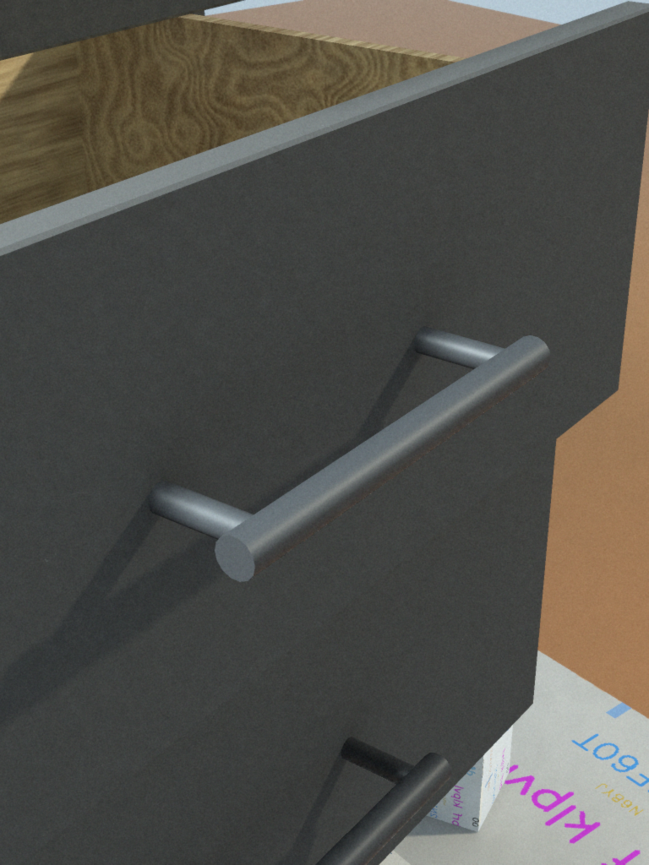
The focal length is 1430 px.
Question: If I'm looking through this camera, how far away is the point at (277, 17) (m)? Return JSON.
Answer: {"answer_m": 5.891}

Question: If I'm looking through this camera, how far away is the point at (464, 787) (m)? Return JSON.
Answer: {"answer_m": 0.787}

Question: If I'm looking through this camera, how far away is the point at (544, 640) (m)? Return JSON.
Answer: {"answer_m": 2.046}

Question: If I'm looking through this camera, how far away is the point at (504, 773) (m)? Return JSON.
Answer: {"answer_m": 0.828}

